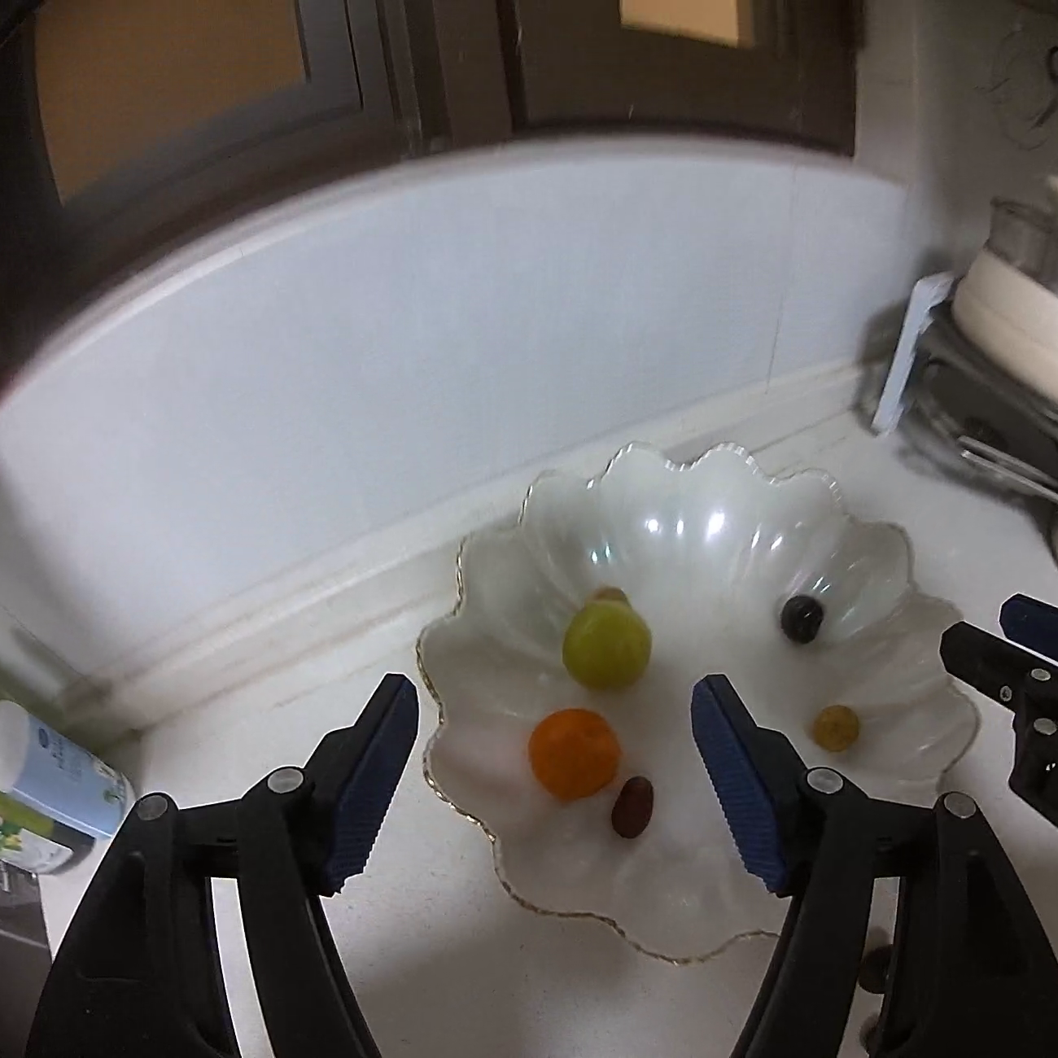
- the green round fruit seen at (607, 648) breadth (cm): 4.9
- spatial distance the green round fruit seen at (607, 648) to the dark red-brown fruit seen at (631, 806) (cm): 8.1
- shallower of the dark purple fruit seen at (801, 619) and the dark red-brown fruit seen at (631, 806): dark red-brown fruit
- distance from camera to the green round fruit seen at (607, 648) (cm): 24.7
- nearest pick (the orange seen at (574, 754), the scalloped white bowl seen at (878, 554)): orange
